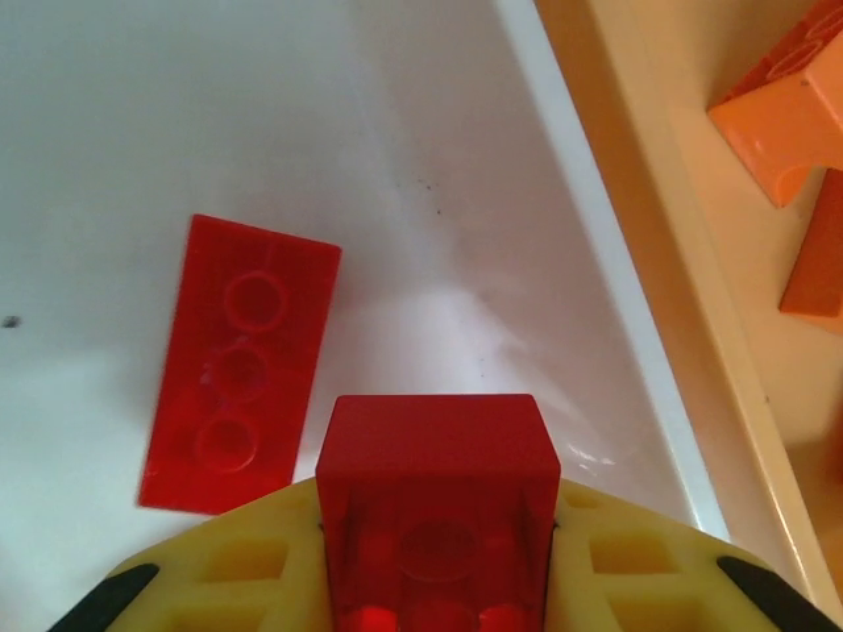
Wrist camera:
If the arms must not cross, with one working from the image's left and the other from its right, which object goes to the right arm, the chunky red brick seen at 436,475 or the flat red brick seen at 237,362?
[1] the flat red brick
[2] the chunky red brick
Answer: 2
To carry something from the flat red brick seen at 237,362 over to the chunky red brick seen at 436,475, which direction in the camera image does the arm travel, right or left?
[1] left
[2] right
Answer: 2
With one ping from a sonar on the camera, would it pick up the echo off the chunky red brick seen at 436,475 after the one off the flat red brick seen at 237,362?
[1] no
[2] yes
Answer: 1
